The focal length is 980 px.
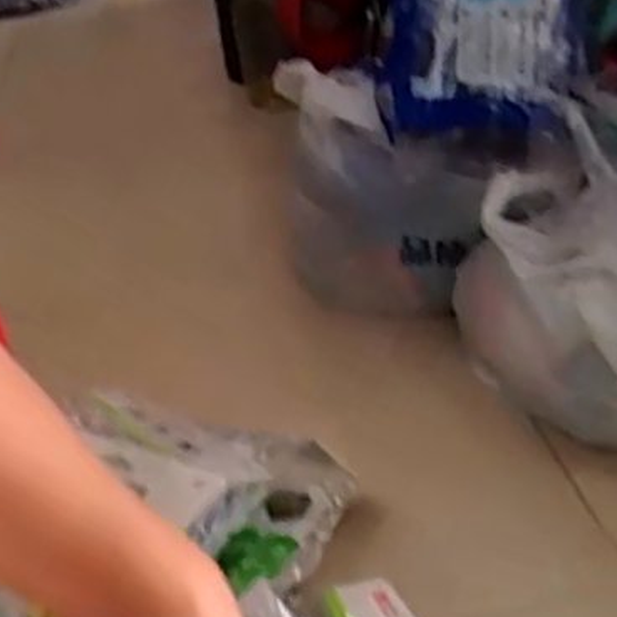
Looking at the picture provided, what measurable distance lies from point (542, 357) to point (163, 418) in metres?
0.327

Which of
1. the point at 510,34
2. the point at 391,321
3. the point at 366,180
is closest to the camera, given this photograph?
the point at 510,34

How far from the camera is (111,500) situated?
0.354 meters

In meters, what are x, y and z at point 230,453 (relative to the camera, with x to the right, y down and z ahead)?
(-0.049, 0.091, 0.621)

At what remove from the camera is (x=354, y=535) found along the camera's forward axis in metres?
0.788

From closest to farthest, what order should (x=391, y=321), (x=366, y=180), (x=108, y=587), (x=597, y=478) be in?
(x=108, y=587), (x=597, y=478), (x=366, y=180), (x=391, y=321)

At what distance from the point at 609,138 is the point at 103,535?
0.623 meters

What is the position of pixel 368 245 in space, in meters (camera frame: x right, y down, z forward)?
(0.061, -0.064, 1.007)

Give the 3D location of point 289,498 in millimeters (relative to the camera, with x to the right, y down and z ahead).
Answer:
(-14, 138, 711)

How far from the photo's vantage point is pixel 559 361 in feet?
2.522

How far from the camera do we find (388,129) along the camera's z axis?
895 millimetres

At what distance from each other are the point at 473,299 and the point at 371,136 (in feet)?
0.594

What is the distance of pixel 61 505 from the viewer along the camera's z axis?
35.1 centimetres

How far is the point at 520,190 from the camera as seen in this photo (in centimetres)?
86.4

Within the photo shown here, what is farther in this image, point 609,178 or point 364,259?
point 364,259

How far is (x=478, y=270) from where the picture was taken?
0.903 meters

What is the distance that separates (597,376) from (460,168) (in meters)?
0.250

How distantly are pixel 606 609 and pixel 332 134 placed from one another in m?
0.507

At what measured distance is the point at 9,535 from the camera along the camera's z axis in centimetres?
35.4

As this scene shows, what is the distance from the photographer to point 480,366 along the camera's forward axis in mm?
910

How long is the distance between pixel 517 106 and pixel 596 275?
17.5 centimetres

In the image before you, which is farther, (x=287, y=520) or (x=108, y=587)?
(x=287, y=520)

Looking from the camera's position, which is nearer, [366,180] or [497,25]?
[497,25]
